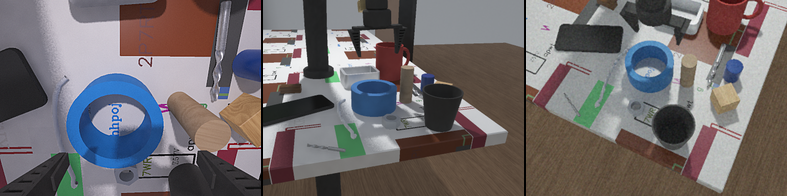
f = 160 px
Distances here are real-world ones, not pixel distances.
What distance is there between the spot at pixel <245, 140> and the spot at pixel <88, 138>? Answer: 8.9 inches
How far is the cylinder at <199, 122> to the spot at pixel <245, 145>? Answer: 6.6 inches
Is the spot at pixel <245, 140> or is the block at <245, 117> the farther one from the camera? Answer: the spot at pixel <245, 140>
